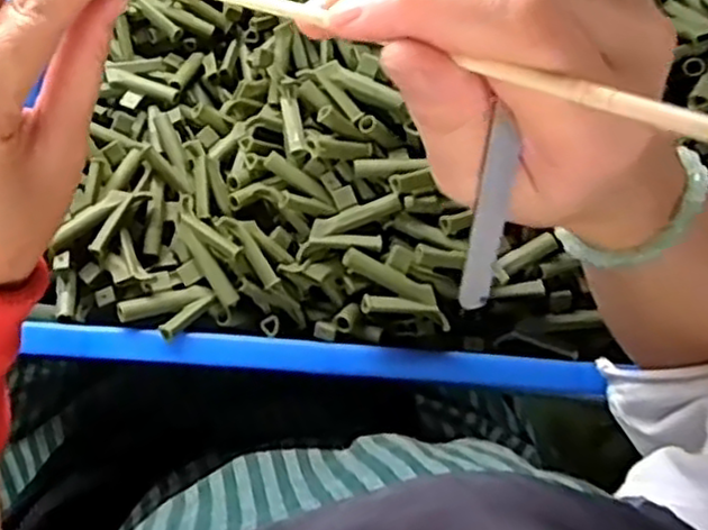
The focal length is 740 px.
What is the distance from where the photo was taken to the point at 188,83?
0.473 meters

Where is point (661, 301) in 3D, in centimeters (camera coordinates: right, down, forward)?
(11.6, 1.0, 33.7)

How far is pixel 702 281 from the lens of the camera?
13.15 inches

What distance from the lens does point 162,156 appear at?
0.432m

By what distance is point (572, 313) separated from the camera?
46.3cm

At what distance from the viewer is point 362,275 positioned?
1.424 ft

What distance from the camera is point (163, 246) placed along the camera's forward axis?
0.438 meters

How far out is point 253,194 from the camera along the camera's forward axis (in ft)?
1.431

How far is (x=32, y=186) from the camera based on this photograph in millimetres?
226

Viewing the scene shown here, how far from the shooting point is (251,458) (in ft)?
1.437
